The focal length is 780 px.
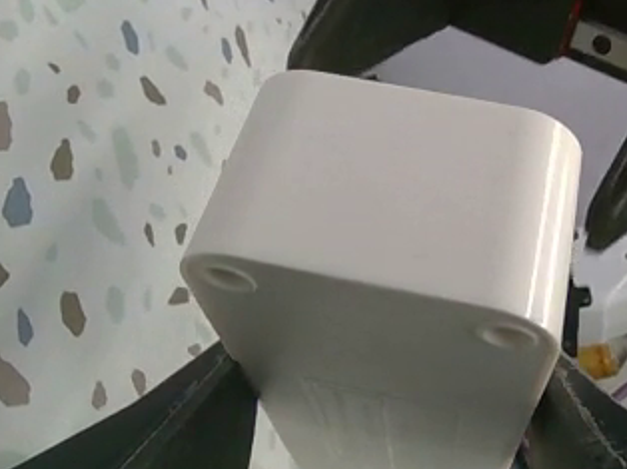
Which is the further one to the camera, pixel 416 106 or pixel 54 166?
pixel 54 166

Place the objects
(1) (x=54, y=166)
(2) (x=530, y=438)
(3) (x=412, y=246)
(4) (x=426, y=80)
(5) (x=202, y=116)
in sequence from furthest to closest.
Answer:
1. (4) (x=426, y=80)
2. (5) (x=202, y=116)
3. (1) (x=54, y=166)
4. (2) (x=530, y=438)
5. (3) (x=412, y=246)

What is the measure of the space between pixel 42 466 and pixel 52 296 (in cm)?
19.8

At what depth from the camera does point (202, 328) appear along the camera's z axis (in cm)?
36.6

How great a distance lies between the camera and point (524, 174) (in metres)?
0.10

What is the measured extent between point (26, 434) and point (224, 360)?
153 mm

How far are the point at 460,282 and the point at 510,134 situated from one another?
0.88 inches

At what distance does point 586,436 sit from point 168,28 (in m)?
0.35

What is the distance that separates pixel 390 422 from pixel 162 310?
8.70 inches

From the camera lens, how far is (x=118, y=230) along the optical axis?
0.33 meters

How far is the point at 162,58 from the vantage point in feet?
1.28

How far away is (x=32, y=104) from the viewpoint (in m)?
0.30

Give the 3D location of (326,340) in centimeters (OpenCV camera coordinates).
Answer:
(0.2, 1.5, 11.1)

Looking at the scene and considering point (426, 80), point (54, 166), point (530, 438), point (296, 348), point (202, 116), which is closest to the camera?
point (296, 348)

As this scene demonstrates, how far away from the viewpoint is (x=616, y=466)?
8.2 cm

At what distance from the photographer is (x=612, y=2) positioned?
0.21 m

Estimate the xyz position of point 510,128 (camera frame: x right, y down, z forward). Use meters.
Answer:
(0.026, -0.014, 0.100)

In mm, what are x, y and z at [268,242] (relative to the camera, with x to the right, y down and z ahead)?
(-5, 1, 97)

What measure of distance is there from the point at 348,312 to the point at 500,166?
27mm

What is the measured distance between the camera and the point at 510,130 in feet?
0.33

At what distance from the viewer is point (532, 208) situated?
9.5 centimetres

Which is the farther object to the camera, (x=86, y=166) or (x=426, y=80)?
(x=426, y=80)

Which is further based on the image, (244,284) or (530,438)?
(530,438)
